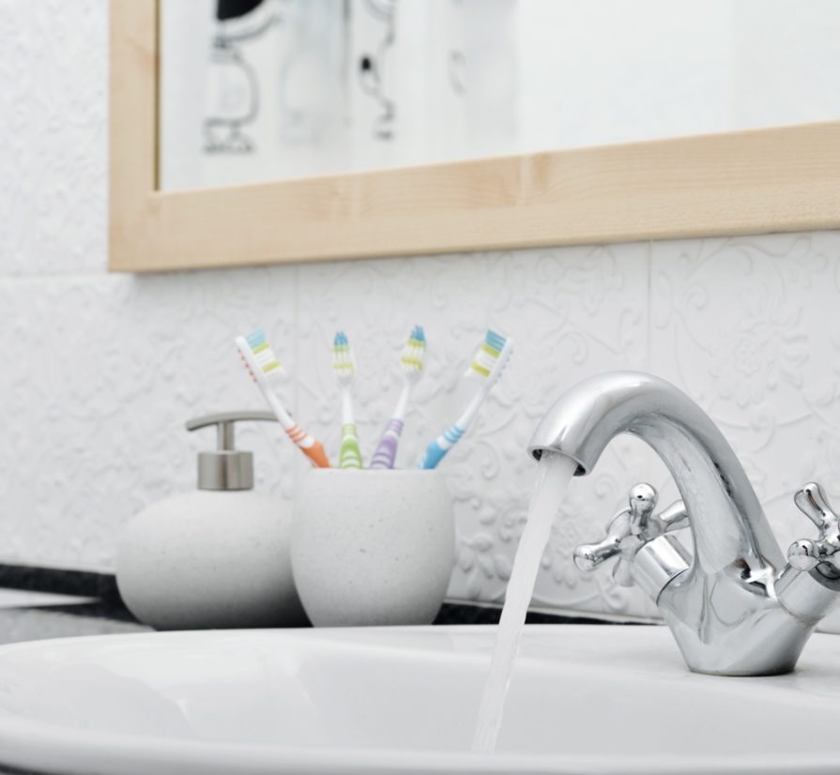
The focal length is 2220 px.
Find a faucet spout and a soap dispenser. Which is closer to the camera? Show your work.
Faucet spout: at (682, 456), depth ≈ 119.5 cm
Soap dispenser: at (212, 547), depth ≈ 141.8 cm
Compare the depths: 119.5 < 141.8
Closer: faucet spout
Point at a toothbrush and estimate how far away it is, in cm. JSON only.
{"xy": [412, 380], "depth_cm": 145.0}
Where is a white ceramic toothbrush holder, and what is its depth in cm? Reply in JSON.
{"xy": [372, 545], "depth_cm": 135.9}
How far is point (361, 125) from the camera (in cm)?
157.0
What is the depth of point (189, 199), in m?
1.648
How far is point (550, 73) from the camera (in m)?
1.472
